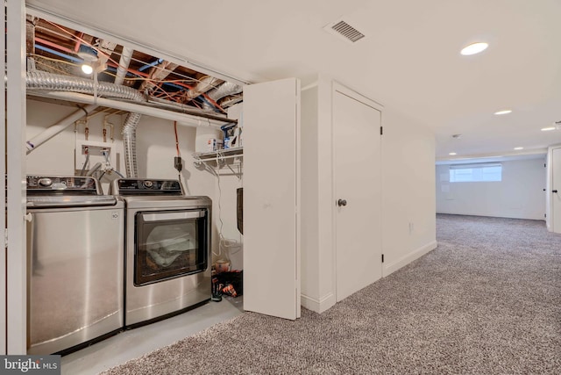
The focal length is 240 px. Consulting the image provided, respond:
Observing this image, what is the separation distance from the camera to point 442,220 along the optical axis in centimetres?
767

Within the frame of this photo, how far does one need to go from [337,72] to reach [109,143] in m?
2.41

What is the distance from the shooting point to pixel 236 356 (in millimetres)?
1527

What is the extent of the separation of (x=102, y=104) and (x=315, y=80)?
190 centimetres

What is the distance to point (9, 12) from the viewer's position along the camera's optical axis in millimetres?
968

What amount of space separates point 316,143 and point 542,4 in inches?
58.2

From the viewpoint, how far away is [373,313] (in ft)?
6.71

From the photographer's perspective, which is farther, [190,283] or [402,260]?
[402,260]

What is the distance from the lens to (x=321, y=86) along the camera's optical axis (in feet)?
6.87

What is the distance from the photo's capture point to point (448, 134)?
180 inches

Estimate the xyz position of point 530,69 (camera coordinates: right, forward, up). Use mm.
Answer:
(2129, 2047, 999)

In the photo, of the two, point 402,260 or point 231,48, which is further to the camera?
point 402,260

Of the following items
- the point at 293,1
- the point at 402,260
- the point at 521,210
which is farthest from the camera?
the point at 521,210

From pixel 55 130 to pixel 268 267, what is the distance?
230 cm

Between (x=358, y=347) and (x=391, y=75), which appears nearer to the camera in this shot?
(x=358, y=347)

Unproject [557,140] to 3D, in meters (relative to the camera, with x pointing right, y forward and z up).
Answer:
(5.99, 5.21, 1.01)

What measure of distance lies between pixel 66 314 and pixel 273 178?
1.67 m

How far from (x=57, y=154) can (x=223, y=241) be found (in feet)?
6.14

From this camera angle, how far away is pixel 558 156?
5.50 m

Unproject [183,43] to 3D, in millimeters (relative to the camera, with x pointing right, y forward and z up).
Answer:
(-671, 1667, 996)

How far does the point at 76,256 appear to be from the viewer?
1.60 m

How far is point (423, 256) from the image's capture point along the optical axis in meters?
3.75

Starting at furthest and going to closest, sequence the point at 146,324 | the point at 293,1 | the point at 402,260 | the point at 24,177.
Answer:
the point at 402,260, the point at 146,324, the point at 293,1, the point at 24,177
